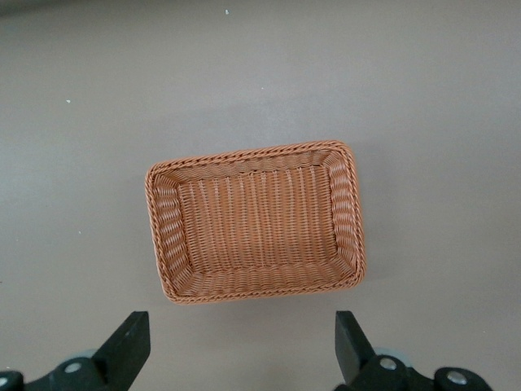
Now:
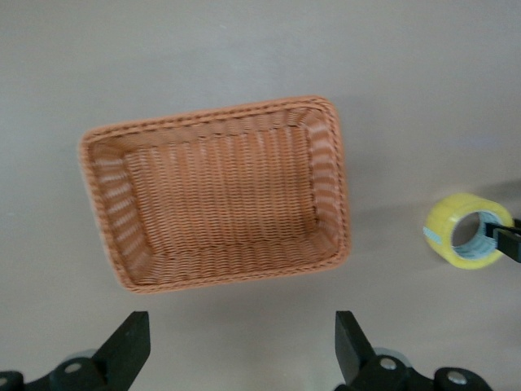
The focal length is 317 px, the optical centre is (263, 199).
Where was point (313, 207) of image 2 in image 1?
[333, 234]
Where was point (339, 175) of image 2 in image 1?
[355, 205]
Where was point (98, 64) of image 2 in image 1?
[163, 115]
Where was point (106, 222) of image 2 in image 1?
[159, 239]
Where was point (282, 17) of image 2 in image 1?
[309, 81]
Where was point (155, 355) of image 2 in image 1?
[185, 369]
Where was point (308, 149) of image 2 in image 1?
[329, 184]
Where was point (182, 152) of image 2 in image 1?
[224, 185]
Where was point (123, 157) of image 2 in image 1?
[177, 187]
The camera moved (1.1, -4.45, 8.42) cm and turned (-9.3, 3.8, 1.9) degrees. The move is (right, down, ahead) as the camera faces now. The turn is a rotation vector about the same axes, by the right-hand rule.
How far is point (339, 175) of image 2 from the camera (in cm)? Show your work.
Same point in image 1: (355, 205)
Lens distortion: small
Corrected for the turn = (355, 205) rotated by (9.3, -3.8, -1.9) degrees = (333, 151)
Parallax in y = 151 − 175 = -24 px
Pixels from centre = 151 − 199 = -48 px
Depth = (focal length × move down − pixels from centre × move ahead) ÷ parallax = (317 × (-4.45) − (-48) × 8.42) ÷ (-24) = (-1410.65 − (-404.16)) ÷ (-24) = -1006.49 ÷ (-24) = 41.9 cm
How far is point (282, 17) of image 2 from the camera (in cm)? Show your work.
Same point in image 1: (309, 81)
Lens distortion: small
Corrected for the turn = (309, 81) rotated by (9.3, -3.8, -1.9) degrees = (285, 18)
Parallax in x = 285 − 282 = 3 px, too small to triangulate
Estimated depth ≈ 43.0 cm
